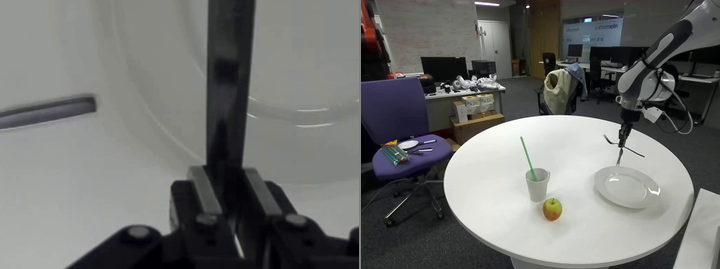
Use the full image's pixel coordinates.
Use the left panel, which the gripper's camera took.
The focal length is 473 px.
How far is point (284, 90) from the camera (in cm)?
29.5
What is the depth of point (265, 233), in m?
0.13
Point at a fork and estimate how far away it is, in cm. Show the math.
Location: (232, 25)
Endpoints: (207, 35), (253, 37)
Apparent size = √((253 − 207)² + (37 − 35)²) = 46 px
Physical size ≈ 1.4 cm
Distance = focal length × physical size ÷ apparent size = 473 × 1.4 ÷ 46 = 14.4 cm
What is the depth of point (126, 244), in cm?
11.6
